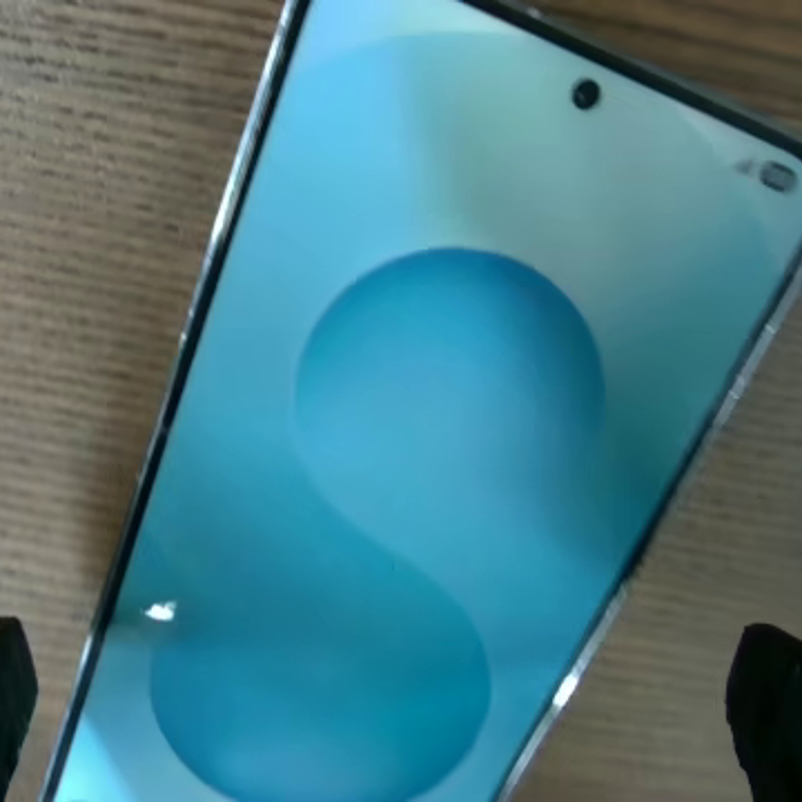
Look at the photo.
> Is the phone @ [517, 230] positioned to the left or right of the gripper in this frame?
Right
> Moving forward 1.7 inches along where it's aimed, does the hand stay short of the phone?
No
> Identify whether the end effector should move up or down in the wrist image to point at the phone.
Up
